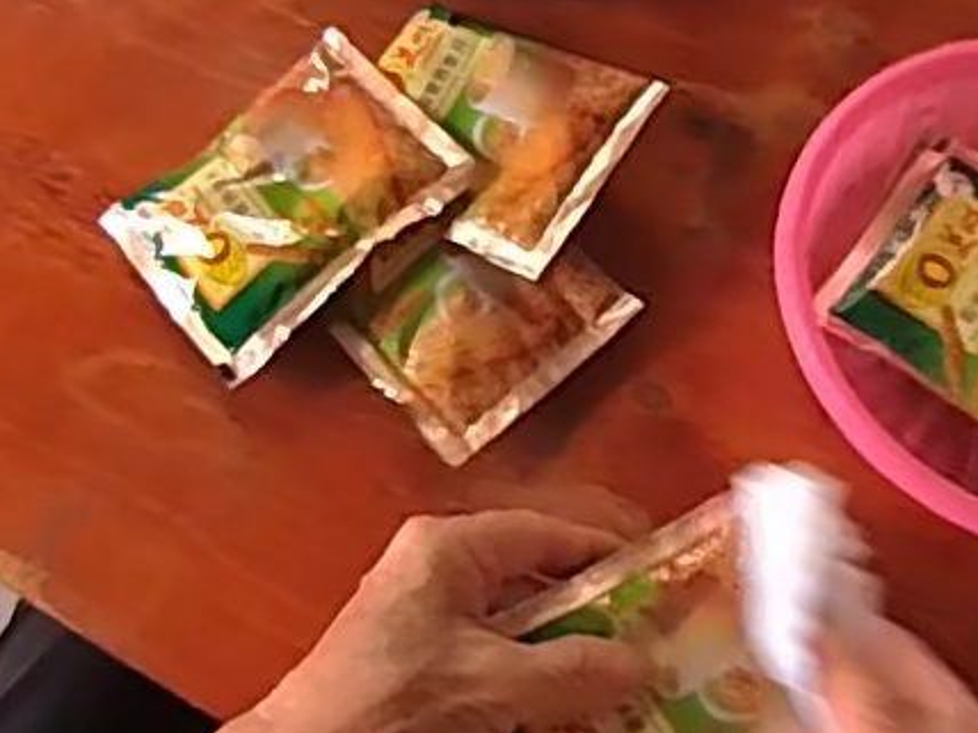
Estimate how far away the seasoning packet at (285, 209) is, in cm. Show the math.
Edge pixels: (161, 310), (408, 98)
Real size ≈ 11.6 cm
Size in the image = √((408 − 161)² + (310 − 98)²) = 326 px
Focal length ≈ 1310 px
Distance from the camera = focal length × real size / size in the image = 1310 × 11.6 / 326 = 46.6 cm
